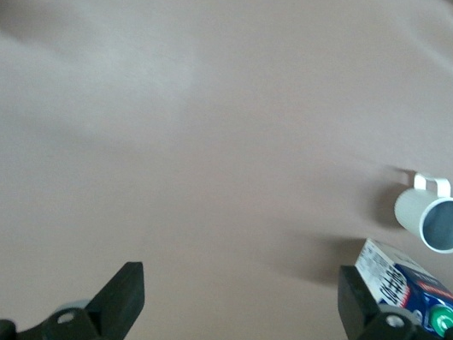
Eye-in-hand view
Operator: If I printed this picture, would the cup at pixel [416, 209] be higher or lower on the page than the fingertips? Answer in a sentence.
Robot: In the picture, the cup at pixel [416, 209] appears higher than the fingertips.
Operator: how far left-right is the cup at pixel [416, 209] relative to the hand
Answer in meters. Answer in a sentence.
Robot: The left-right offset of the cup at pixel [416, 209] with respect to the end effector is 0.249 meters right.
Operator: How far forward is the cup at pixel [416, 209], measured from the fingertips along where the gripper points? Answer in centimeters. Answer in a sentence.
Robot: Along the gripper's pointing direction, the cup at pixel [416, 209] lies ahead of the fingertips by 34.4 centimeters.
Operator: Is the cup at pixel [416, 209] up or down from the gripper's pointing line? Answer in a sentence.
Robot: In the gripper frame, the vertical direction toward the cup at pixel [416, 209] is down.
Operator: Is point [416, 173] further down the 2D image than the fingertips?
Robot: No.
